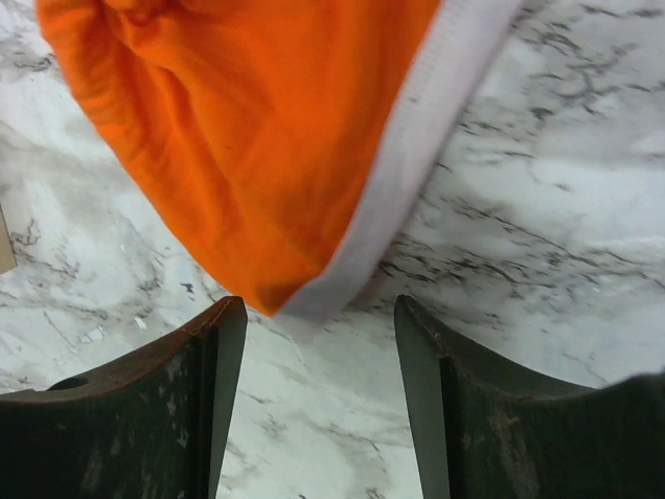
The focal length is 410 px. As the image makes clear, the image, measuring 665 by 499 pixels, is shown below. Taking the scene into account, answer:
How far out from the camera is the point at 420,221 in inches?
5.35

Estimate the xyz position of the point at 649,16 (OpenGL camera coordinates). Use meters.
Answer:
(0.074, 0.055, -0.095)

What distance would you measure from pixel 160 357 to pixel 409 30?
103mm

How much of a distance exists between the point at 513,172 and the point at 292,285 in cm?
8.3

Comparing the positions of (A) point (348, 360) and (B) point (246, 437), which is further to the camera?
(B) point (246, 437)

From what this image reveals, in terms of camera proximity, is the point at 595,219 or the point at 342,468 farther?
the point at 342,468

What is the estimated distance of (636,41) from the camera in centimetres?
9.8

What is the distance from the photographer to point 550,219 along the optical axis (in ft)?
0.40

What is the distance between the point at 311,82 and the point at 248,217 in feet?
0.17

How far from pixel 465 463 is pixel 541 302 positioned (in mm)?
82

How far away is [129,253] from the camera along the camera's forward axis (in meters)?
0.20

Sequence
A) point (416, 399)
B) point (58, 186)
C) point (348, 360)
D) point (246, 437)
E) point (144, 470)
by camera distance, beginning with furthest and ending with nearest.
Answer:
point (246, 437) → point (58, 186) → point (348, 360) → point (416, 399) → point (144, 470)

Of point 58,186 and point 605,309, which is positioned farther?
point 58,186

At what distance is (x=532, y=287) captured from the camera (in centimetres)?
13.1

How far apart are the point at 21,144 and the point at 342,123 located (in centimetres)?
16.8

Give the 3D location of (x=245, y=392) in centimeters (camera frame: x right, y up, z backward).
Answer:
(-4.4, -7.2, -20.5)

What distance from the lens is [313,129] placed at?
118 millimetres

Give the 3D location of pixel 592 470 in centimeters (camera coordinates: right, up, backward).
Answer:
(2.5, -2.1, -3.9)

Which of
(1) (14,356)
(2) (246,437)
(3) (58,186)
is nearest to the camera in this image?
(3) (58,186)

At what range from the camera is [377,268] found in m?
0.15

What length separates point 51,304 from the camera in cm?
23.8

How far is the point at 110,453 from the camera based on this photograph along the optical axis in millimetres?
60

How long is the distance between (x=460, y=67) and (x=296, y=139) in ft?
0.17
